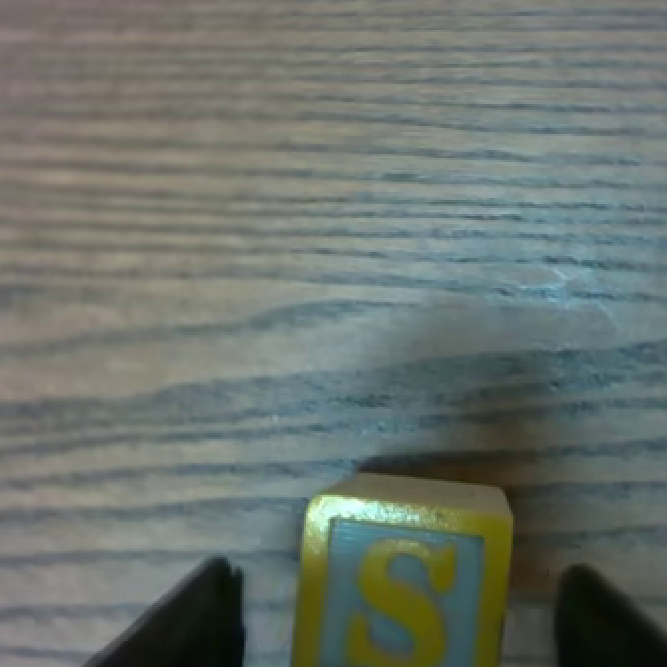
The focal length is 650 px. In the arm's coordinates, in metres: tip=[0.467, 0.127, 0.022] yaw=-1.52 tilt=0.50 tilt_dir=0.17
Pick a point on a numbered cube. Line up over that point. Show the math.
Numbered cube: pixel (405, 547)
Going straight down, the gripper lands at: (413, 596)
Offset right in the image ~ -0.001 m
Offset up in the image ~ 0.009 m
Image right, in the arm's axes = (cos(yaw), sin(yaw)) = (cos(-1.52), sin(-1.52)) = (0.051, -0.999)
Image up, in the arm's axes = (-sin(yaw), cos(yaw)) = (0.999, 0.051)
Move = offset right * image right + offset up * image up = -0.001 * (0.051, -0.999) + 0.009 * (0.999, 0.051) = (0.009, 0.001) m
Goal = tip + move = (0.467, 0.127) + (0.009, 0.001) = (0.476, 0.128) m
Distance to move = sqrt(0.009**2 + 0.001**2) = 0.009 m
Lined up to begin with (within 0.02 m)? 0.009 < 0.02, so yes
